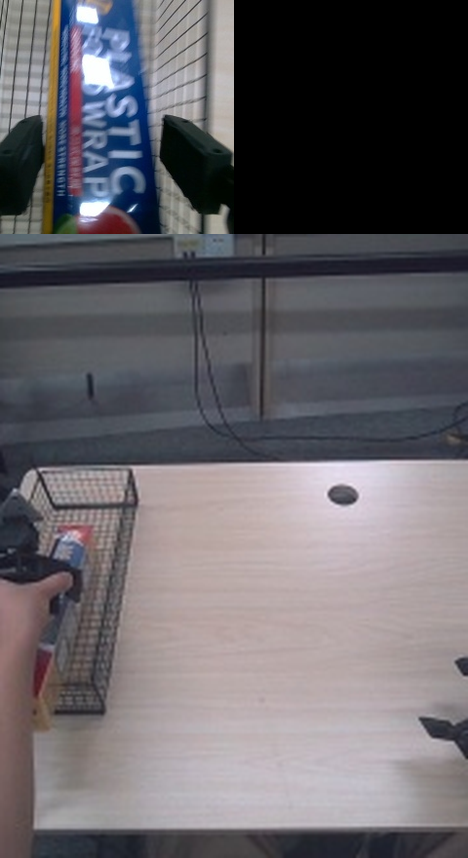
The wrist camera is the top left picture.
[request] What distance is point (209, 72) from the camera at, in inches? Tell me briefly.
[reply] Roughly 9.0 inches.
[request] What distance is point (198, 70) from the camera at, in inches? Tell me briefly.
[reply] Roughly 8.9 inches.
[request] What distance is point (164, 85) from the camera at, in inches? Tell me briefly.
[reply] Roughly 8.6 inches.
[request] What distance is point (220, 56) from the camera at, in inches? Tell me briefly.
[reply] Roughly 9.2 inches.
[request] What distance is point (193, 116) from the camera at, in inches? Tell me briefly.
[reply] Roughly 8.8 inches.
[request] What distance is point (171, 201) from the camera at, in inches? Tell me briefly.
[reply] Roughly 8.3 inches.
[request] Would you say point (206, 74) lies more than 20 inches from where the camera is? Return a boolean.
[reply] false
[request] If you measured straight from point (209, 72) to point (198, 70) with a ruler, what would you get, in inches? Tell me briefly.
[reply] Close to 0.4 inches.
